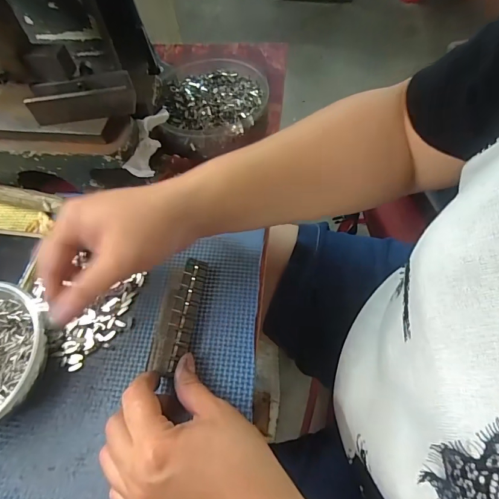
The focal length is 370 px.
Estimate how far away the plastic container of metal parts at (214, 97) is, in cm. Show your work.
Opposite edges: (160, 97), (268, 97)
True span ≈ 12.7 cm
Apparent span = 268 - 160 = 108 px
Distance from the camera = focal length * true span / apparent span = 370 * 12.7 / 108 = 43.5 cm
